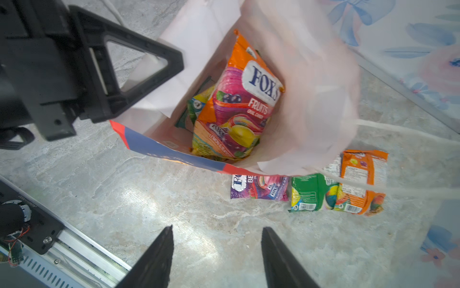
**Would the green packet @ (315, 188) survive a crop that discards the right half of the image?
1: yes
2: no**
2: no

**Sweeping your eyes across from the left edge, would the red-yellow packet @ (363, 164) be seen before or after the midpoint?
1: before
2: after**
2: after

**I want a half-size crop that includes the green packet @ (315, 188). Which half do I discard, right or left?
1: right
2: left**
2: left

